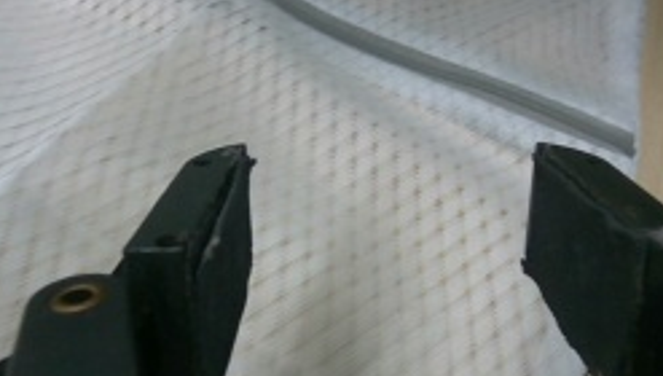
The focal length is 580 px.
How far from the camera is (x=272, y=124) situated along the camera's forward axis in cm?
18.7

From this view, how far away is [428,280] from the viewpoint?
16.2cm

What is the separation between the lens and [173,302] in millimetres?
71

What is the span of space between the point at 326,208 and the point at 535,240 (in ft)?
0.27

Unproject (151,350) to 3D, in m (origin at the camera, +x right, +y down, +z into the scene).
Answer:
(-0.022, 0.020, 0.072)

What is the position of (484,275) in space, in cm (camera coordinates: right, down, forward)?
(4.3, 2.4, 16.4)

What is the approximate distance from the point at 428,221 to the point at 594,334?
9.1cm

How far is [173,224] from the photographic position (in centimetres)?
7.6

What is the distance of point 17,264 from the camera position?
154mm

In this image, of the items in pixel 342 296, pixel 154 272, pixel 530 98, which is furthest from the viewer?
pixel 530 98

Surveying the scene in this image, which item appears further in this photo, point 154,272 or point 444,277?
point 444,277

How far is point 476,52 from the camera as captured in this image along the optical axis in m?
0.21

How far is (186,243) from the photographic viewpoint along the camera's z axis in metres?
0.07

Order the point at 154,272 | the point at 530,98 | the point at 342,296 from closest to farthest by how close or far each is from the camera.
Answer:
the point at 154,272, the point at 342,296, the point at 530,98

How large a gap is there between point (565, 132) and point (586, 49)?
4.7 centimetres

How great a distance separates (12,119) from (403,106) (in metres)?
0.12

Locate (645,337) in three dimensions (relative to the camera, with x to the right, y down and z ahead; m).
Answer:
(0.039, 0.018, 0.073)

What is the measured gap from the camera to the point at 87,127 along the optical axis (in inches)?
7.05

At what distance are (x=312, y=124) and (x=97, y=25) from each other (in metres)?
0.09

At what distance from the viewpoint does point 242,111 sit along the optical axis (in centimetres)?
18.8

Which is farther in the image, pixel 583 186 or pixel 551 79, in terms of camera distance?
pixel 551 79

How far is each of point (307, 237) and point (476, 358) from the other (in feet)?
0.18

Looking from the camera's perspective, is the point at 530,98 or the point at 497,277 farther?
the point at 530,98
